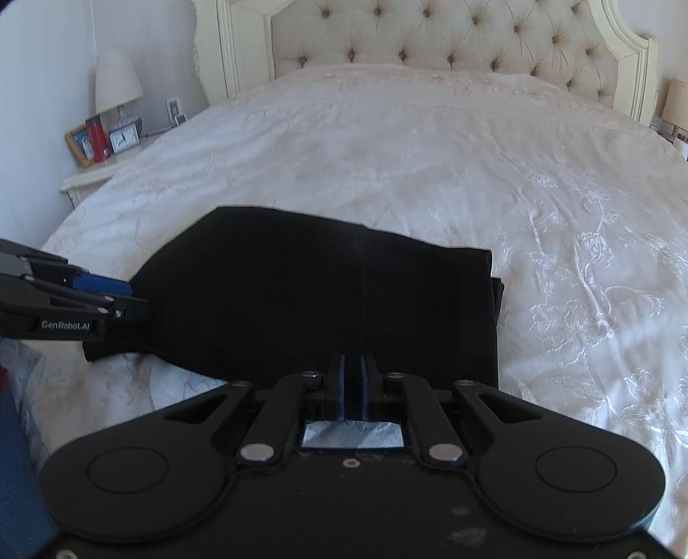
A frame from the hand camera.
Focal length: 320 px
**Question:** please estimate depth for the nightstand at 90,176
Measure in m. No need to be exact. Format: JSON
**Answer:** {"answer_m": 0.77}

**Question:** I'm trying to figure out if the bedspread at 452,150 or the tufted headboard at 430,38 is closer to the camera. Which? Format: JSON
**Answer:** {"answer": "bedspread"}

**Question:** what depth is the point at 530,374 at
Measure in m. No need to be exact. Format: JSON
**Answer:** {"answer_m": 0.20}

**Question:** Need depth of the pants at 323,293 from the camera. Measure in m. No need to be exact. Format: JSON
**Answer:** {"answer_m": 0.24}

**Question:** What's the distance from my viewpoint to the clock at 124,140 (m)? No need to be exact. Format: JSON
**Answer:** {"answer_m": 0.88}

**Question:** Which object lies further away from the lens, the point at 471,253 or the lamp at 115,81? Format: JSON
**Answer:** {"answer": "lamp at 115,81"}

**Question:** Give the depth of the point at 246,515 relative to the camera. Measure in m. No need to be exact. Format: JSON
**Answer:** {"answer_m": 0.04}

